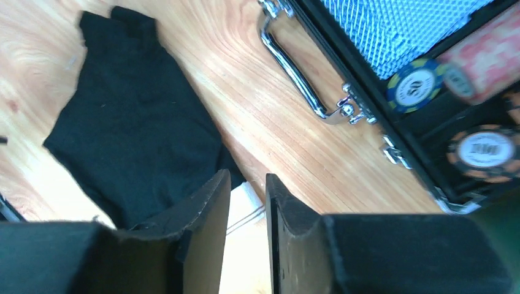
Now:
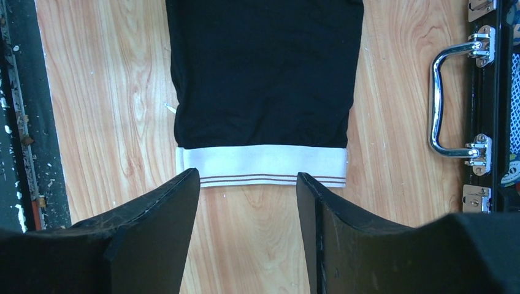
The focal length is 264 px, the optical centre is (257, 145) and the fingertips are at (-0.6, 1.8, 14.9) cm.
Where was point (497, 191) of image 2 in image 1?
[396, 132]
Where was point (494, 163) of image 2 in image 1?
[371, 107]
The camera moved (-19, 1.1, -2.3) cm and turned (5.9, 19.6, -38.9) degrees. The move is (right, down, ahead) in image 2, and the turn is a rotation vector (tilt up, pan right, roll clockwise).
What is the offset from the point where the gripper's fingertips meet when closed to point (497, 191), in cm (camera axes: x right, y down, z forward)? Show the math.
In image 1: (396, 132)
Lens distortion: small
Without the rotation = (396, 132) rotated by (-5.9, -19.6, 38.9) degrees = (273, 212)
Parallax in x = 273 - 497 = -224 px
Pixels from centre = 273 - 257 = 16 px
Depth = (focal length · move right - pixels from centre · move ahead) / parallax = (264 · (-19) - 16 · (-2.3)) / (-224) = (-5016 - (-36.8)) / (-224) = -4979.2 / (-224) = 22.2 cm
Right of the camera ≈ 20.5 cm
Down from the camera ≈ 3.9 cm
Offset = (right, down, depth) - fingertips = (20.5, 3.9, 22.2) - (-0.6, 1.8, 14.9) = (21.1, 2.1, 7.3) cm
If I closed now, would that point be between the fingertips? no
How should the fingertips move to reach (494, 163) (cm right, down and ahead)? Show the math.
In image 1: (371, 107)
Lens distortion: small
Without the rotation = (371, 107) rotated by (-5.9, -19.6, 38.9) degrees = (271, 180)
Parallax in x = 271 - 494 = -223 px
Pixels from centre = 271 - 257 = 14 px
Depth = (focal length · move right - pixels from centre · move ahead) / parallax = (264 · (-19) - 14 · (-2.3)) / (-223) = (-5016 - (-32.2)) / (-223) = -4983.8 / (-223) = 22.3 cm
Right of the camera ≈ 20.3 cm
Down from the camera ≈ 1.6 cm
Offset = (right, down, depth) - fingertips = (20.3, 1.6, 22.3) - (-0.6, 1.8, 14.9) = (20.9, -0.2, 7.4) cm
If I closed now, would that point be between the fingertips? no
